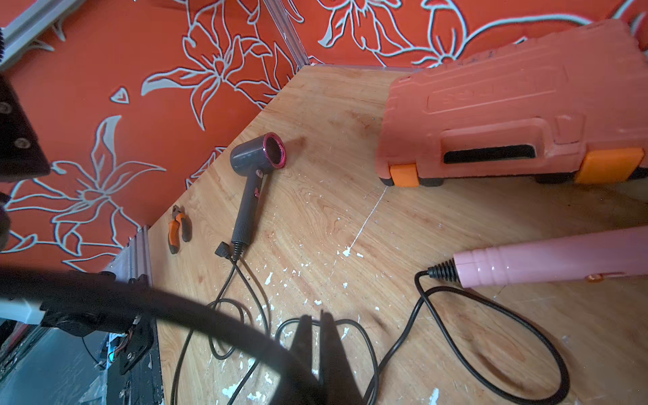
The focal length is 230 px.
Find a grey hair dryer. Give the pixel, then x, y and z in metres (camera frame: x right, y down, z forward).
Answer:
[258, 154], at (-0.125, -0.086, 0.481)

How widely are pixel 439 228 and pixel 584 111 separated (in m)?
0.173

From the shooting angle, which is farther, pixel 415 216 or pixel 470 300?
pixel 415 216

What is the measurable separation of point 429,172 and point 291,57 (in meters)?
0.694

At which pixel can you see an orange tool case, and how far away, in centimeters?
[508, 104], 27.1 centimeters

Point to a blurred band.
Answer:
[175,308]

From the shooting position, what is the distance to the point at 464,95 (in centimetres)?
30.9

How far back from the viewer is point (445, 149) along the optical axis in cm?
30.1

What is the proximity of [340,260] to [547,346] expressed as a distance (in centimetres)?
21.7

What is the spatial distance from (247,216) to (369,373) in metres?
0.311

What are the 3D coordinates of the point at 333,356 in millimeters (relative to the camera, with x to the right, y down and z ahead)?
(5, 46, 70)

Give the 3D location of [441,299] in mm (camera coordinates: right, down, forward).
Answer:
(138, 105, 251)

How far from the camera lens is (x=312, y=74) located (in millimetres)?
714

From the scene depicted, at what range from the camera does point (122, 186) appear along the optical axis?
646 millimetres

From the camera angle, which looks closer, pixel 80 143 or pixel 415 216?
pixel 415 216

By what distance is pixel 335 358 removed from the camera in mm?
69

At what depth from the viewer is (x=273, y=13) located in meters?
0.701

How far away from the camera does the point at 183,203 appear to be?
670 mm

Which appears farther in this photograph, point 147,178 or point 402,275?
point 147,178

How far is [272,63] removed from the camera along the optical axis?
763mm

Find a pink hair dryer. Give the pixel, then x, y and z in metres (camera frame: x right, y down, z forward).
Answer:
(554, 255), at (0.209, 0.048, 0.200)
